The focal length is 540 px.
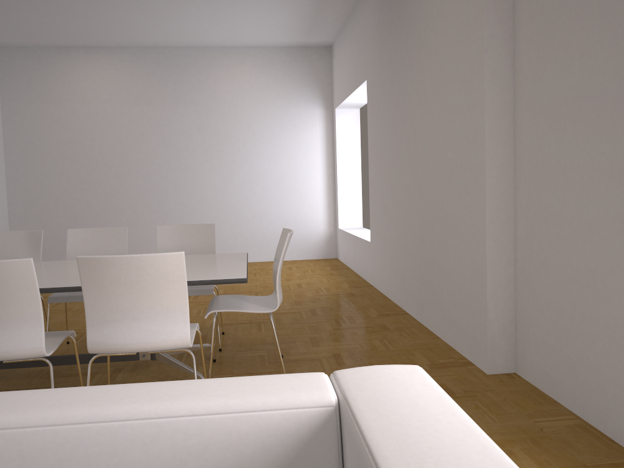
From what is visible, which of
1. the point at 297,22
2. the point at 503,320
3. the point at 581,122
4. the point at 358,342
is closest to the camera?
the point at 581,122

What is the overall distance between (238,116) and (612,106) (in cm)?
695

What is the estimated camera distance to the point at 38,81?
8.37m

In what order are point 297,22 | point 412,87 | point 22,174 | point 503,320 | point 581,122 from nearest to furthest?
point 581,122 → point 503,320 → point 412,87 → point 297,22 → point 22,174

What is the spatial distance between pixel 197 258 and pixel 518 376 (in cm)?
225

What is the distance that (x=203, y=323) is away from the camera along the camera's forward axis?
4886 mm

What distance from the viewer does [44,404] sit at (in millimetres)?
890

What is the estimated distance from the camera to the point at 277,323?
4825 millimetres

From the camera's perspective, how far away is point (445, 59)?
12.8 feet

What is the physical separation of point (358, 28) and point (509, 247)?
14.1 feet

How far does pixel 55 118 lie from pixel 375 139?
5.33 meters

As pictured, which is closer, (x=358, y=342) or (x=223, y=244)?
(x=358, y=342)

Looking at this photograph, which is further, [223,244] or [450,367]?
[223,244]

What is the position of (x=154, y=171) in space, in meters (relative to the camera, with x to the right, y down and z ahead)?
(-2.52, -0.82, 8.66)

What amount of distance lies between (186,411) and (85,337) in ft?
13.5

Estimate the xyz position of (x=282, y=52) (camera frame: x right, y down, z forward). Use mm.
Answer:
(-480, -2763, 8782)

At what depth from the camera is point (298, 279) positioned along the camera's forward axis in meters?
7.11

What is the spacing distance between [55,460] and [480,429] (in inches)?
25.4

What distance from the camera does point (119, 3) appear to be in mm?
6573

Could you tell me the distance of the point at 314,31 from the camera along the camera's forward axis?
316 inches

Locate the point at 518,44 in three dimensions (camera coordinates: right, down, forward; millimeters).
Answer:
(1223, -1055, 3204)

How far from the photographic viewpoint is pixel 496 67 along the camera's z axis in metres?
3.26

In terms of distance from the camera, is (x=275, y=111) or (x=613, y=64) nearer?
(x=613, y=64)
